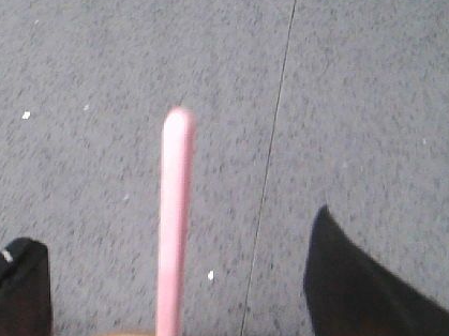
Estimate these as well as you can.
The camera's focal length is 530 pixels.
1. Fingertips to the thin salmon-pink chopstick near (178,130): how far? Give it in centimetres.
~3.8 centimetres
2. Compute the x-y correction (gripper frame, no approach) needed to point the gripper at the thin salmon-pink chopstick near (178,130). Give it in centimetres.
0.1 centimetres right; 2.2 centimetres up
